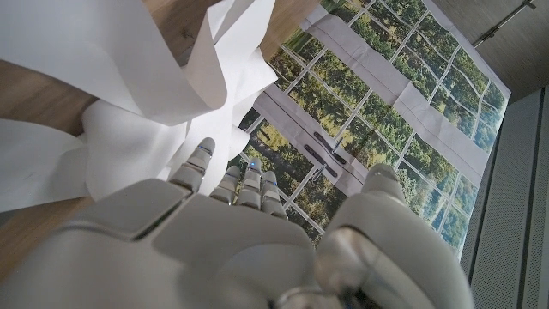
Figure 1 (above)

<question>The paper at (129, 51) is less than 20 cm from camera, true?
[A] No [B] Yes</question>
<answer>B</answer>
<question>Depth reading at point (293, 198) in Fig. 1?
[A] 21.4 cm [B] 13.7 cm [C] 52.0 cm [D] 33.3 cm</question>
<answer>C</answer>
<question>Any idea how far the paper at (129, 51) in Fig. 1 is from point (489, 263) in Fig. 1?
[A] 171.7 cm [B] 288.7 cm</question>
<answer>A</answer>
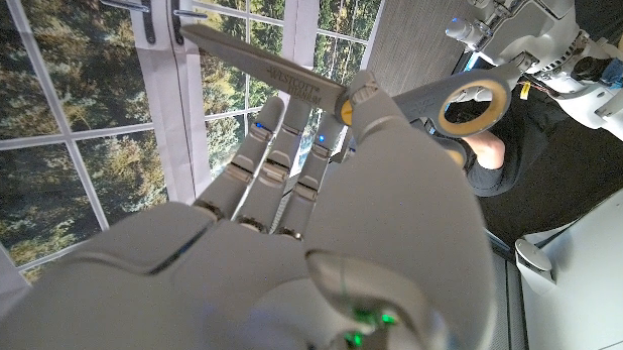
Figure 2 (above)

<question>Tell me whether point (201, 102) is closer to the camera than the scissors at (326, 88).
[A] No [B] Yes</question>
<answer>A</answer>
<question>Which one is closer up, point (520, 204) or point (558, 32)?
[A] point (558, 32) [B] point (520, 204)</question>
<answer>A</answer>
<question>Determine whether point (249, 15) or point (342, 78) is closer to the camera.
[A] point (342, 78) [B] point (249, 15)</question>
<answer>B</answer>
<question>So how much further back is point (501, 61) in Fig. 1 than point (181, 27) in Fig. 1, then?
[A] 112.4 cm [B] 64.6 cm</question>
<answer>A</answer>
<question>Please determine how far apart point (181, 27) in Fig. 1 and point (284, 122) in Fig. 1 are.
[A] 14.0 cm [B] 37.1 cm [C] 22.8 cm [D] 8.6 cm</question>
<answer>B</answer>
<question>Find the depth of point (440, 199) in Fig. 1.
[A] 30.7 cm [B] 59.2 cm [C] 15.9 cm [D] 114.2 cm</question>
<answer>B</answer>
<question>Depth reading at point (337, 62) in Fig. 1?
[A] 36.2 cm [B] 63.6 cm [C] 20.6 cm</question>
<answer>B</answer>
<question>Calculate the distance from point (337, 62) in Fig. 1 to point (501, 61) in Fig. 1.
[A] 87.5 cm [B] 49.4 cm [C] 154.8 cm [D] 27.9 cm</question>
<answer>C</answer>
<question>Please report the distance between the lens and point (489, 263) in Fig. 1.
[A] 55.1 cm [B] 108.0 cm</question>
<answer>B</answer>
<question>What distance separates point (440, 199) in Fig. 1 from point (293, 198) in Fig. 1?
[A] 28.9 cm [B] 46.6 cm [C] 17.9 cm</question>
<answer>B</answer>
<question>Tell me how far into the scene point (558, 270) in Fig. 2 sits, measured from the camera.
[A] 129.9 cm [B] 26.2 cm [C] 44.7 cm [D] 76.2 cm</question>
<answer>A</answer>
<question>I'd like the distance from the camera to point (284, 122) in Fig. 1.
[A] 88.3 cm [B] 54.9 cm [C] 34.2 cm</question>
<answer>B</answer>
